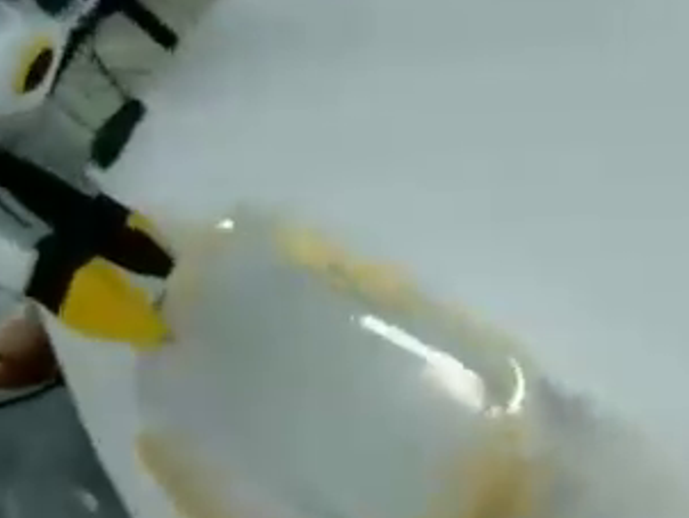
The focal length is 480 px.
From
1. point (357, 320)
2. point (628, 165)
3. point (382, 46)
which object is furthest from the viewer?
point (382, 46)

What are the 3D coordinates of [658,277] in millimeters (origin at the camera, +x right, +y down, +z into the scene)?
(132, 5, 174)

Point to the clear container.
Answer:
(325, 411)

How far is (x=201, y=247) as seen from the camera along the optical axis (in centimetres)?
36.4

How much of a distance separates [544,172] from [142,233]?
0.698ft

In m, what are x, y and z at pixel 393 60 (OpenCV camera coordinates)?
(0.031, -0.147, 0.335)

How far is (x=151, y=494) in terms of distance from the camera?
11.66 inches

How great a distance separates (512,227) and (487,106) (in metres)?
0.086

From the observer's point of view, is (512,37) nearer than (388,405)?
No

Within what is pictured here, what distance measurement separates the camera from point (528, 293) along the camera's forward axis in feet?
0.675

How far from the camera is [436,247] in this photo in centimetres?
24.4

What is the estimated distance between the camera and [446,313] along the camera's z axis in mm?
225

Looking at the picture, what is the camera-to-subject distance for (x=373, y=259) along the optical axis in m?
0.264

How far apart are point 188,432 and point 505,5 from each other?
1.197ft

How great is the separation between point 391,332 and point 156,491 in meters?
0.209

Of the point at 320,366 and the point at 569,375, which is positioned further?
the point at 320,366

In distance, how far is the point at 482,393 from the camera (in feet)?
0.652

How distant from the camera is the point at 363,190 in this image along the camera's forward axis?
0.290 meters
